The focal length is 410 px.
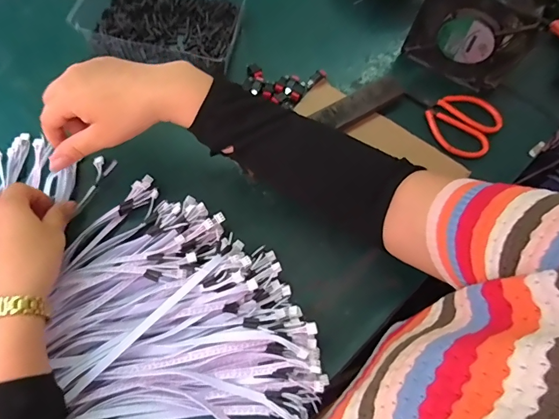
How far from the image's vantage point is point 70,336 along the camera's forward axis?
355 millimetres

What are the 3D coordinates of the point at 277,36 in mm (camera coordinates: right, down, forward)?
(-3, -226, 529)

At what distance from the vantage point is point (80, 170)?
42.7 centimetres

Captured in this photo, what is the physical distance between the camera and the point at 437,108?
0.496 metres

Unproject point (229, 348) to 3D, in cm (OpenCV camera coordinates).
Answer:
(-4.4, 11.8, 36.0)

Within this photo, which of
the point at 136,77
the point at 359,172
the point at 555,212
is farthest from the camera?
the point at 359,172

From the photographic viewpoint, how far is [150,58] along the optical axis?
46.4 centimetres

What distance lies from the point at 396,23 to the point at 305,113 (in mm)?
199

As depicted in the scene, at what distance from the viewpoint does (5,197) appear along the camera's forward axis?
335mm

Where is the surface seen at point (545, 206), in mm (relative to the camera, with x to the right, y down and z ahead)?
(164, -3, 269)

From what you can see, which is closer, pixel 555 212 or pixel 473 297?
pixel 555 212

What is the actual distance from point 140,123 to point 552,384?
0.321 meters

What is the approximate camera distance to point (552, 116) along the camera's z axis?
1.664 ft

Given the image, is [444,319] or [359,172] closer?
[444,319]

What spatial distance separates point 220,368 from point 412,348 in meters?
0.170

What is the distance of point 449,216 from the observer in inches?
12.15

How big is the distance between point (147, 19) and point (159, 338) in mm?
377

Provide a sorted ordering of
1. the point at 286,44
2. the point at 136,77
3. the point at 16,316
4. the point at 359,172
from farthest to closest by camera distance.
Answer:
the point at 286,44 > the point at 359,172 > the point at 136,77 > the point at 16,316

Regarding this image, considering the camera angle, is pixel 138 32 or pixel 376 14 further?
pixel 376 14

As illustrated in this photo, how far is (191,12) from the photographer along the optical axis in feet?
1.664

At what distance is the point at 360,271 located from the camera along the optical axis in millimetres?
425

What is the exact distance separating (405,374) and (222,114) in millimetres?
232

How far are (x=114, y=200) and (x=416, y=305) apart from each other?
357 mm
